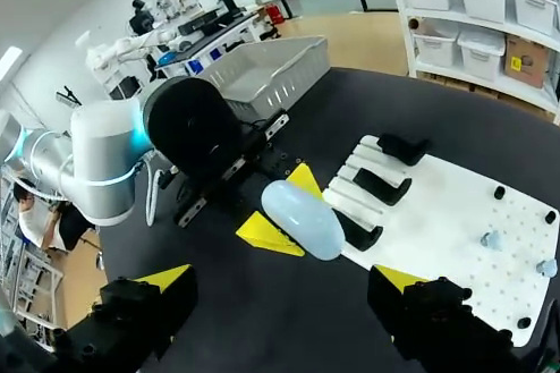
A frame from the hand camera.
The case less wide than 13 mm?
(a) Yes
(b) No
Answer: b
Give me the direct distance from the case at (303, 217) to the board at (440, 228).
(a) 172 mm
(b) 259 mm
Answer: a
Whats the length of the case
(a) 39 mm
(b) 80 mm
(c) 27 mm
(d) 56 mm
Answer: d
